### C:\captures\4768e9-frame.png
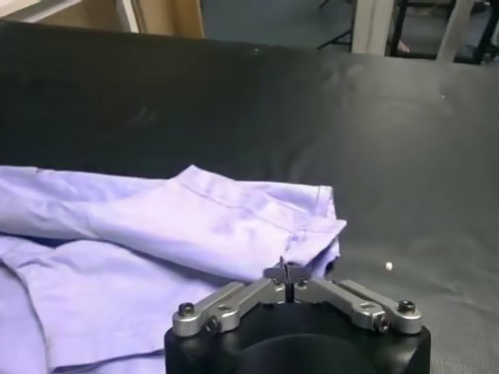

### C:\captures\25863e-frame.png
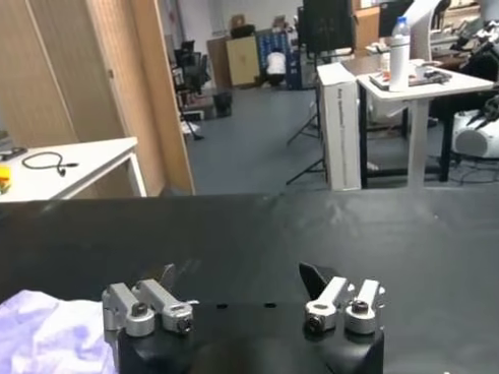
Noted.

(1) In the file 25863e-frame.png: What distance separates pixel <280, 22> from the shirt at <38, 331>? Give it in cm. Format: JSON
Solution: {"value_cm": 748.6}
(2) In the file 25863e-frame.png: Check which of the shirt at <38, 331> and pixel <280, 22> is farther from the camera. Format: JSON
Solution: {"value": "pixel <280, 22>"}
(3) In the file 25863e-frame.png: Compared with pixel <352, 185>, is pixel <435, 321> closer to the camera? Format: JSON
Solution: {"value": true}
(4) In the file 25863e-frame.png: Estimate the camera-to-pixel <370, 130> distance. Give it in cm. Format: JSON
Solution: {"value_cm": 341.7}
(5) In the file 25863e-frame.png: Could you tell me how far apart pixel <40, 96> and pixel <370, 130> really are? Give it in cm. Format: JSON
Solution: {"value_cm": 289.9}
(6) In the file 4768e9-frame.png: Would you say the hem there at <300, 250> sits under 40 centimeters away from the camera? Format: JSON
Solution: {"value": true}
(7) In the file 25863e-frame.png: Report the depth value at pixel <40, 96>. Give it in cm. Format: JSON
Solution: {"value_cm": 219.9}
